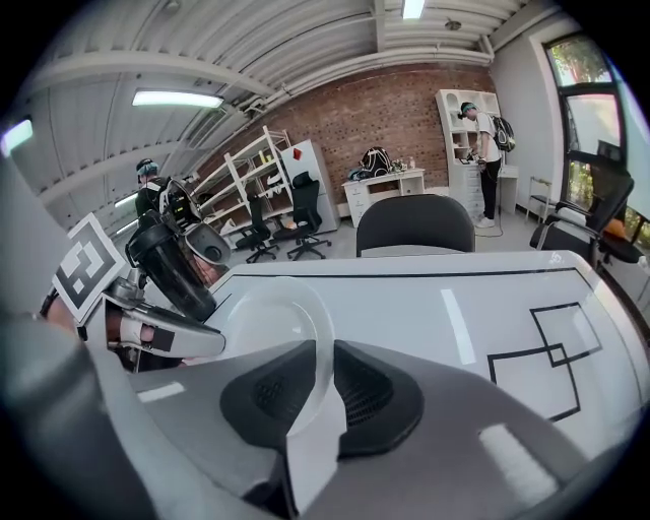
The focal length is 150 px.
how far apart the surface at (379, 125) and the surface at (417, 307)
Around 2.94 meters.
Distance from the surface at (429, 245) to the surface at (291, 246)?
Around 2.33 meters.
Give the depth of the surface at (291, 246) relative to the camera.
Around 2.61 meters.
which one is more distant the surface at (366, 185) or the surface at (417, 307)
The surface at (366, 185).
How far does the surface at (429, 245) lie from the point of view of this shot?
Around 0.50 meters.
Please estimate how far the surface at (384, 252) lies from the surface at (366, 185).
Around 1.89 meters.
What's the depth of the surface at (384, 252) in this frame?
Around 0.59 meters.
